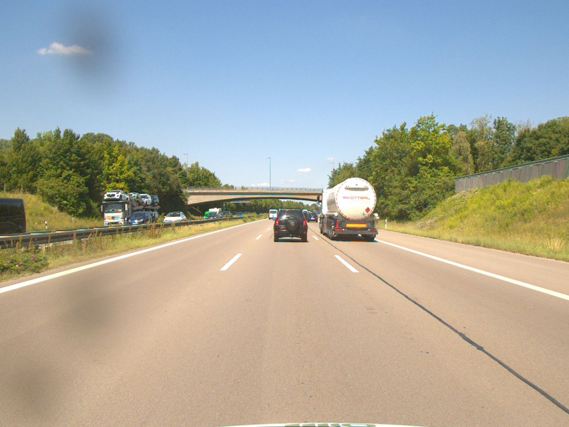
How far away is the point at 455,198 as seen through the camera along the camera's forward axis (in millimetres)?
57229

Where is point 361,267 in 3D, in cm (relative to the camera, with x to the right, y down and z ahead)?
(222, 147, 1650)

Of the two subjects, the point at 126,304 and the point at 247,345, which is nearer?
the point at 247,345

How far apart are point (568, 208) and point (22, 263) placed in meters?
29.0

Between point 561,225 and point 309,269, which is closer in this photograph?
point 309,269

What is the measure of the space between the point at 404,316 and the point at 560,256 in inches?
604

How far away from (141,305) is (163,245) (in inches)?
637

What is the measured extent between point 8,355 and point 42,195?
79068 millimetres

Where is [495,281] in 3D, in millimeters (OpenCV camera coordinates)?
(4927, 1525, 13297)

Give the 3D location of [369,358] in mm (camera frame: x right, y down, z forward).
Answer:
(901, 1462, 6076)

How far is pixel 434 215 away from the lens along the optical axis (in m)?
57.3

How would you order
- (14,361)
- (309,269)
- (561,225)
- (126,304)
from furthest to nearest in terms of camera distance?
(561,225) → (309,269) → (126,304) → (14,361)

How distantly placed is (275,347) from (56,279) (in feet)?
26.0

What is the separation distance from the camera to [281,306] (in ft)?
30.6

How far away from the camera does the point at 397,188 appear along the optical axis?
69.0 m

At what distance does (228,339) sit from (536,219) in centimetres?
3187

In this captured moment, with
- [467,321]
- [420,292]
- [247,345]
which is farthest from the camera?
[420,292]

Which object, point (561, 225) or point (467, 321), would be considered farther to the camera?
point (561, 225)

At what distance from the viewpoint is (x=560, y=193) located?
35.7m

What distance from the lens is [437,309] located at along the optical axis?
366 inches

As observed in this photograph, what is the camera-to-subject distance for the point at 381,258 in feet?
64.4

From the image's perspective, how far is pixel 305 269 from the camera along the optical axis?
50.6ft

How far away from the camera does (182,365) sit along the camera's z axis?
5763mm
